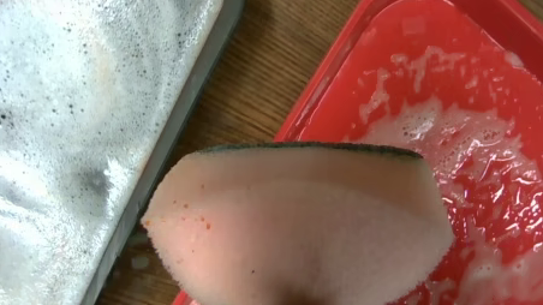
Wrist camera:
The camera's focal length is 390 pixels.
how far away is point x=382, y=96 from the camera in this shot
Give it in m. Answer: ~0.204 m
Estimate how far point x=299, y=60 lies from point x=535, y=46 in the physical scene. Give it in m. Answer: ~0.123 m
Which one is closer to the lens, point x=117, y=225 or point x=37, y=27, in this image? Answer: point x=37, y=27
Depth estimate for point x=535, y=46, please. Give it in m. Answer: ~0.194 m
does the camera sit more than 0.4 m from point x=410, y=1
Write 1 for yes and 0 for no. Answer: 0
